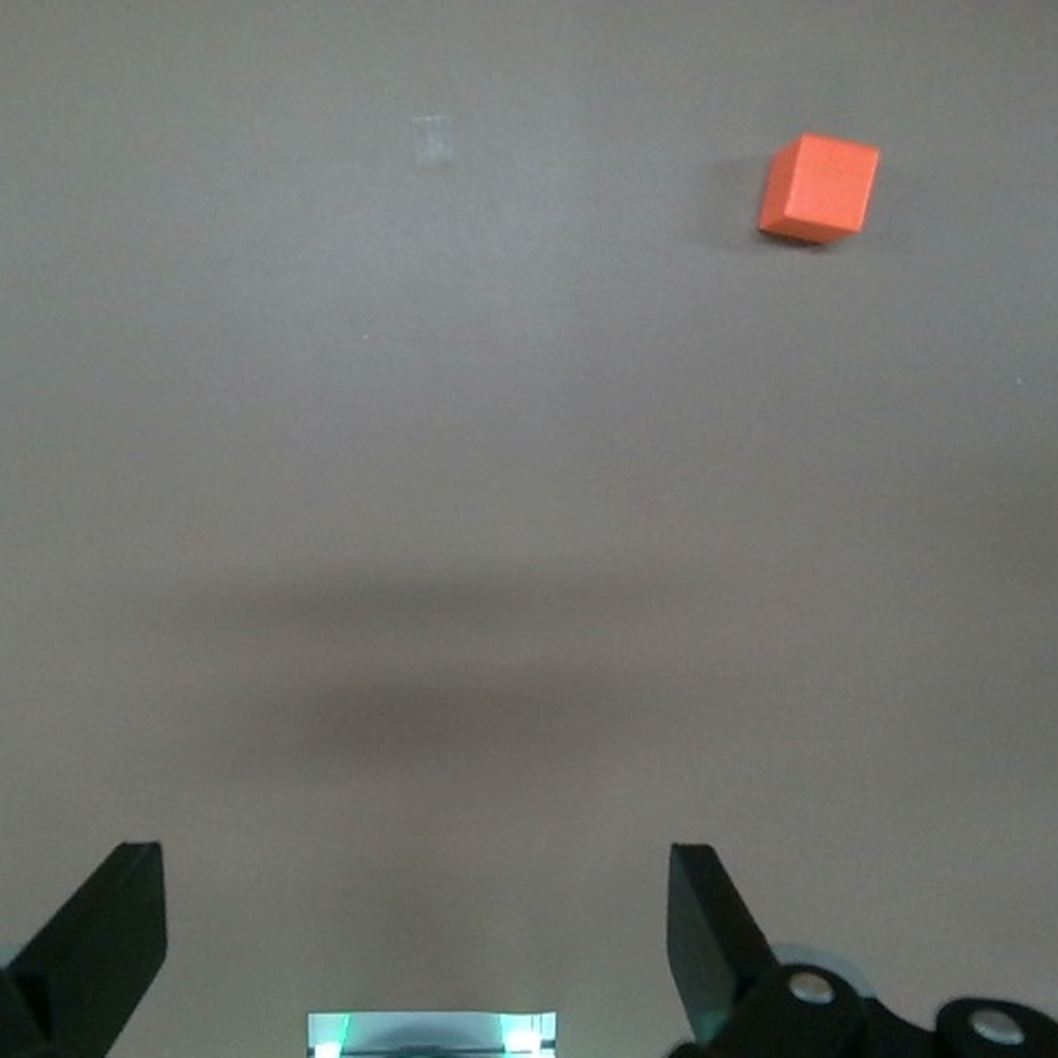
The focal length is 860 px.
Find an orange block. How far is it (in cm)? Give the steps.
Position in the image: (823, 177)
Edges: (807, 241), (830, 138)
Span in the image = √((830 - 807)² + (241 - 138)²) = 106 px
Real span ≈ 6.1 cm
Depth = focal length × real span / span in the image = 860 × 6.1 / 106 = 49.5 cm
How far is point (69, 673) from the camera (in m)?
0.60
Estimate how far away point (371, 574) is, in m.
0.59
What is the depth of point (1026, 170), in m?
0.55
